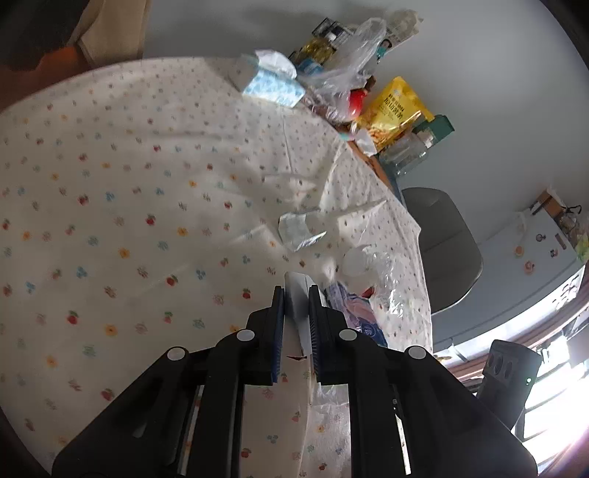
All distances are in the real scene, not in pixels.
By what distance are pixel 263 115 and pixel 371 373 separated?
14.95 inches

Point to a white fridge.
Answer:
(541,250)

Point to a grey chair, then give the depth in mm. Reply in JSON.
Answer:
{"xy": [441, 242], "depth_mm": 751}

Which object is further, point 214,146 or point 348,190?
point 348,190

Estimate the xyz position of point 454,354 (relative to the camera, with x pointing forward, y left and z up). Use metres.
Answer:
(0.893, -0.887, -0.661)

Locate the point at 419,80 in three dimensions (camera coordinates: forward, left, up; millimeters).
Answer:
(692, -536, 668)

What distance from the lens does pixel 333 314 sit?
0.322 feet

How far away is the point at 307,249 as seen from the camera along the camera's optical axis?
0.23m

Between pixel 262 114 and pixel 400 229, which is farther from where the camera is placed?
pixel 400 229

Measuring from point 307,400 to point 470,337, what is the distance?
1.15 meters

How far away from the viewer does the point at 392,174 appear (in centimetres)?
78.4

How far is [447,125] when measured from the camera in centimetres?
70.9

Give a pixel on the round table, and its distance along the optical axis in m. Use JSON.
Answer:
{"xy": [122, 191], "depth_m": 0.130}

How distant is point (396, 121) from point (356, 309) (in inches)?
29.29

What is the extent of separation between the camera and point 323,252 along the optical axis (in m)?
0.24

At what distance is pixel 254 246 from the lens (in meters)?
0.19

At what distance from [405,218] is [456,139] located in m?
0.64

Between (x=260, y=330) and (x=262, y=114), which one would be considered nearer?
(x=260, y=330)

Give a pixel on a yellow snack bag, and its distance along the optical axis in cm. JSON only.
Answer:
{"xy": [396, 110], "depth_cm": 64.5}

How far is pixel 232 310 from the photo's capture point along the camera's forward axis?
148 millimetres

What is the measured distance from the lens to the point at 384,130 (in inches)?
27.74
